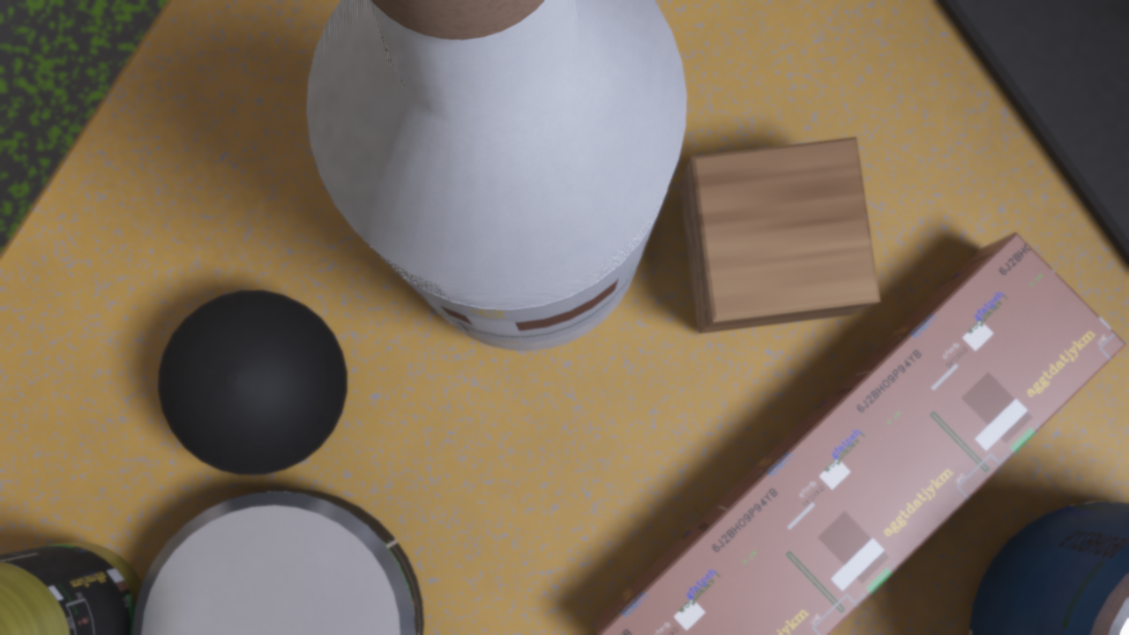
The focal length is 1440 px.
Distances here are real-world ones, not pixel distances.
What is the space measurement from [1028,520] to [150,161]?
1.017ft

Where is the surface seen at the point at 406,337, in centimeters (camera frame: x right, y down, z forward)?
(-5.2, 0.6, 46.9)

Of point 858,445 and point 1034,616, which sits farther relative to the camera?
point 858,445

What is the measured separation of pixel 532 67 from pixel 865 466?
9.81 inches

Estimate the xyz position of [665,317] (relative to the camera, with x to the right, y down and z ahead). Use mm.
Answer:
(33, 0, 470)

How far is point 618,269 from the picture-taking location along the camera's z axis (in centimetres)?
32.9

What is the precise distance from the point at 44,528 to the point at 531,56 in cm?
32.2

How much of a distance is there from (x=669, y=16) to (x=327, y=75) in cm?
22.8

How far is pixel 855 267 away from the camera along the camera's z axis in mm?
421

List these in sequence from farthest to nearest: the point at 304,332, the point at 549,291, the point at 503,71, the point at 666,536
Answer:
1. the point at 666,536
2. the point at 304,332
3. the point at 549,291
4. the point at 503,71

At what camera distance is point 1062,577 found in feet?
1.29

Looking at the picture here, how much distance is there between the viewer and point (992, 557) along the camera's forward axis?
1.517ft

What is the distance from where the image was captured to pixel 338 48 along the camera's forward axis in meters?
0.27

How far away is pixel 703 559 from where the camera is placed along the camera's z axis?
42.6 centimetres

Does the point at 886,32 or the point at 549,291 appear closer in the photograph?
the point at 549,291

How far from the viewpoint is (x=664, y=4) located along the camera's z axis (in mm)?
479

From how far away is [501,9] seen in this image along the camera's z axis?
179 millimetres
